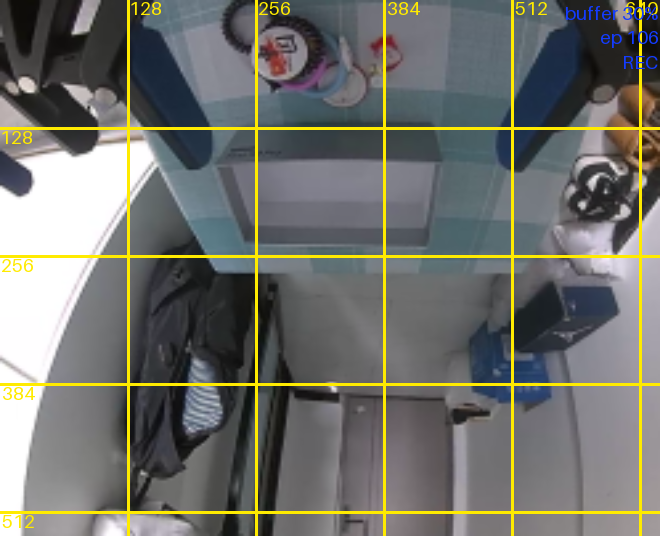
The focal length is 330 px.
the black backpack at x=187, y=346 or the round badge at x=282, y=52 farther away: the black backpack
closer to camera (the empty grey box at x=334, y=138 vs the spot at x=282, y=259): the empty grey box at x=334, y=138
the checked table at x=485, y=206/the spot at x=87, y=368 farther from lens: the spot at x=87, y=368
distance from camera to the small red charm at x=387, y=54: 0.219 m
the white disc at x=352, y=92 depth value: 0.248 m
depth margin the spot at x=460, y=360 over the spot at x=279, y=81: 1.300 m
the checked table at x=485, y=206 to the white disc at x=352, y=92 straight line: 0.186 m
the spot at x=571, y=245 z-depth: 0.830 m
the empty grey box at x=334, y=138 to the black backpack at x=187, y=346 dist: 0.429 m
